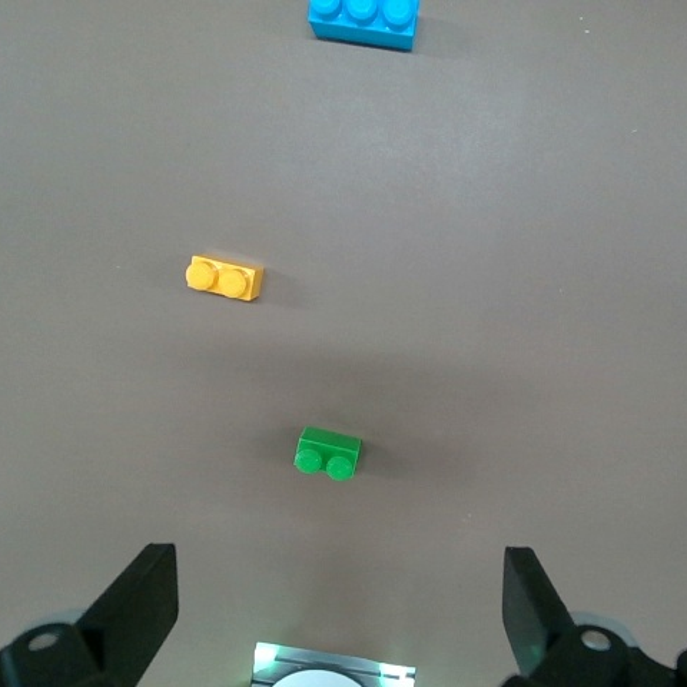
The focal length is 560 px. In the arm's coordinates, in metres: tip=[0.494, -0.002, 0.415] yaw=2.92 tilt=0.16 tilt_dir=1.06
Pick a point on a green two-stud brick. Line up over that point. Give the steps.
Green two-stud brick: at (331, 451)
Going straight down, the gripper lands at: (386, 312)
Offset right in the picture ≈ -0.057 m
Offset up in the picture ≈ -0.135 m
Picture right, in the arm's axes = (cos(yaw), sin(yaw)) = (cos(2.92), sin(2.92)) = (-0.976, 0.220)
Picture up, in the arm's axes = (-sin(yaw), cos(yaw)) = (-0.220, -0.976)
Move = offset right * picture right + offset up * picture up = -0.057 * (-0.976, 0.220) + (-0.135) * (-0.220, -0.976) = (0.085, 0.119) m
Goal = tip + move = (0.494, -0.002) + (0.085, 0.119) = (0.579, 0.117) m
Length of the move = sqrt(0.085^2 + 0.119^2) = 0.146 m
Lined up to begin with (within 0.02 m)? 0.146 >= 0.02, so no
